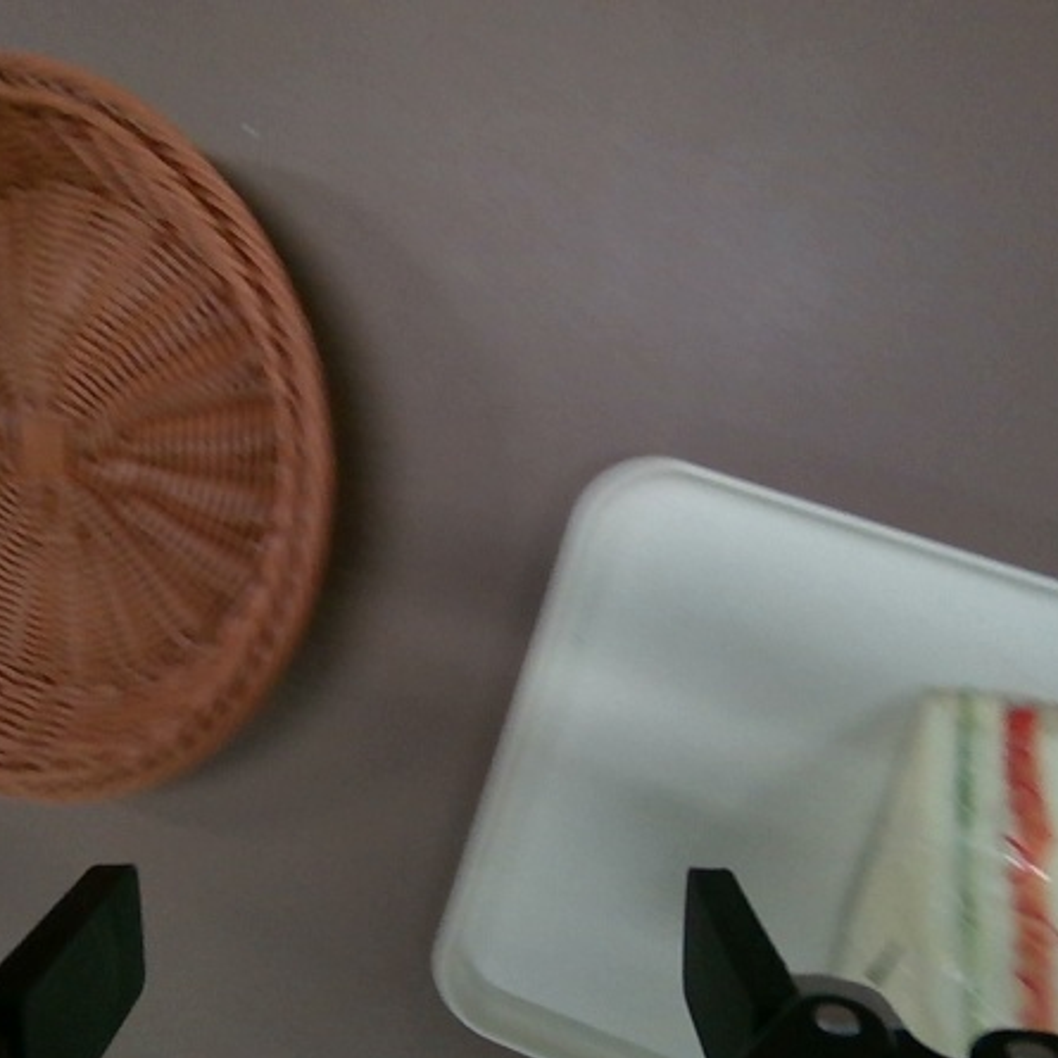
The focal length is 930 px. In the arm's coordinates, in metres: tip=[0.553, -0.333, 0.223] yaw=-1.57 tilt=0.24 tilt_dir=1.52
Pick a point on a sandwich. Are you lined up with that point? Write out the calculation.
Sandwich: pixel (980, 868)
Going straight down, the gripper lands at: (585, 630)
Gap right in the picture ≈ 0.138 m
Gap up in the picture ≈ -0.066 m
Picture right, in the arm's axes = (cos(yaw), sin(yaw)) = (cos(-1.57), sin(-1.57)) = (0.001, -1.000)
Picture up, in the arm's axes = (-sin(yaw), cos(yaw)) = (1.000, 0.001)
Move = gap right × picture right + gap up × picture up = 0.138 × (0.001, -1.000) + (-0.066) × (1.000, 0.001) = (-0.066, -0.138) m
Goal = tip + move = (0.553, -0.333) + (-0.066, -0.138) = (0.487, -0.471) m
Distance to move = √((-0.066)² + (-0.138)²) = 0.153 m
Lined up (within 0.02 m)? 0.153 ≥ 0.02, so no
